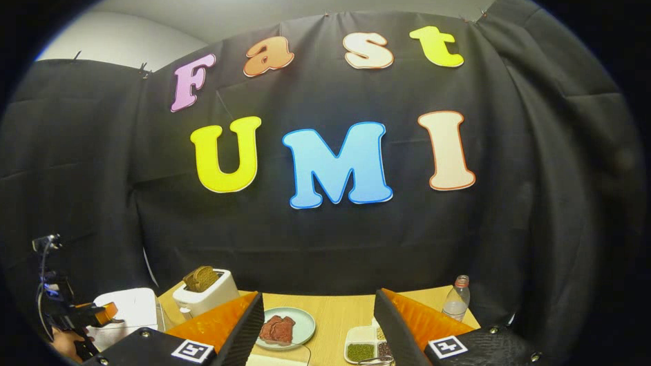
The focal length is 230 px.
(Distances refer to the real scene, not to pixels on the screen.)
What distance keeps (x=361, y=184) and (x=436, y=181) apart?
259 millimetres

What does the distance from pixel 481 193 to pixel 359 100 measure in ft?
1.885

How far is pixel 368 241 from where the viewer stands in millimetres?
719

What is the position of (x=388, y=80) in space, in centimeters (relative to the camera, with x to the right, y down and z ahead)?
(23.7, -43.8, 72.2)

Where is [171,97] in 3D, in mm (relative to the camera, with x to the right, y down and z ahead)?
(-687, -465, 758)

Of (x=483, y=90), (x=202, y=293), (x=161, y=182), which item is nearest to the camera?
(x=202, y=293)

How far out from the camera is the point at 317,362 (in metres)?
0.361

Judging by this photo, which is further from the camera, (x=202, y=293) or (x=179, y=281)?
(x=179, y=281)

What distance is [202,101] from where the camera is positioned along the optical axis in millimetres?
810

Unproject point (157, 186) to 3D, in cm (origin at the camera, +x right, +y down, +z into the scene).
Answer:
(-76.1, -0.4, 79.3)

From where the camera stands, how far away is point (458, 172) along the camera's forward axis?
66.8 centimetres

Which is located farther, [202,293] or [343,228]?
[343,228]

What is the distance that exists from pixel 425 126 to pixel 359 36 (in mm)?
536

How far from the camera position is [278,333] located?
0.470 m

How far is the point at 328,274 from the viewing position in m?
0.735

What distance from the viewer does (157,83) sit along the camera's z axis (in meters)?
0.765

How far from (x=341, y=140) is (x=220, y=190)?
50.0 cm

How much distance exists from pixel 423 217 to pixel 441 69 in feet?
2.188

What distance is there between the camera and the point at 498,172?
0.622 meters

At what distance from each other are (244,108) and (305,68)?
29.7 cm

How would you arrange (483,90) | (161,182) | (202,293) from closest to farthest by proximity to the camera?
(202,293) → (483,90) → (161,182)

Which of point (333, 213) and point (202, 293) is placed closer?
point (202, 293)

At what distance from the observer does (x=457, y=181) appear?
66.8 cm
